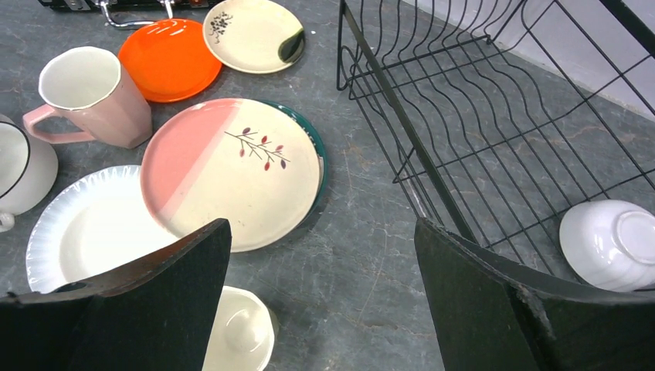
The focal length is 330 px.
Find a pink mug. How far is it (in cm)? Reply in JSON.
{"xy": [89, 93], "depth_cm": 39.4}
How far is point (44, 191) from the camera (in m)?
0.409
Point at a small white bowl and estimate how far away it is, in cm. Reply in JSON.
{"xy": [608, 226], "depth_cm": 37.1}
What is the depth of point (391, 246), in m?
0.420
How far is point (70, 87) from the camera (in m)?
0.374
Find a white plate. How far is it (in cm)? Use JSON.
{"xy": [96, 231], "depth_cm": 39.4}
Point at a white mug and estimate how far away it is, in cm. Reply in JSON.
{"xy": [28, 156], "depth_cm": 38.8}
